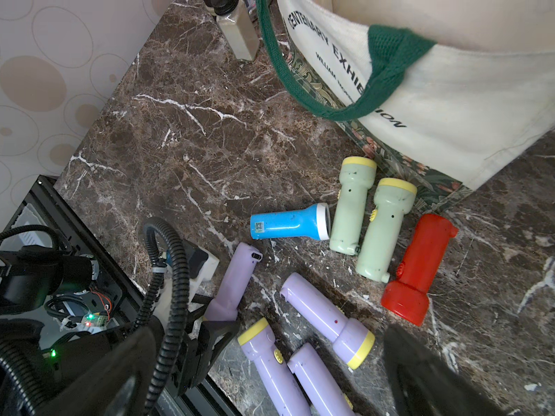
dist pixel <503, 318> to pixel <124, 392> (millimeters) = 371
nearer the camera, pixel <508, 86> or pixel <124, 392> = pixel <124, 392>
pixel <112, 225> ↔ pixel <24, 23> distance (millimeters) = 392
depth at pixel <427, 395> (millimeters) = 72
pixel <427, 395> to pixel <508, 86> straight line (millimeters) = 153
